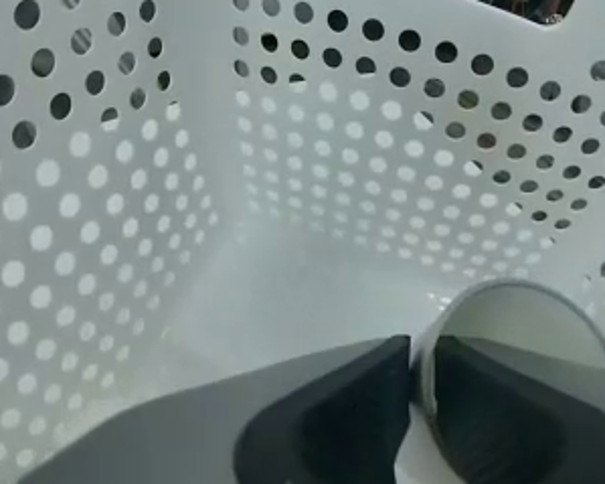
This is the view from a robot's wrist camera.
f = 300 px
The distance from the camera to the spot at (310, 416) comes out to 7.2 cm.
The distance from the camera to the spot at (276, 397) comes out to 7.7 cm.
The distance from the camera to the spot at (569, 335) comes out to 9.9 cm.
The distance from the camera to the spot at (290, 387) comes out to 8.2 cm.
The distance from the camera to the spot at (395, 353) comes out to 9.9 cm.
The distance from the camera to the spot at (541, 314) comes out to 10.4 cm.
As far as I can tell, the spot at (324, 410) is 7.6 cm from the camera.
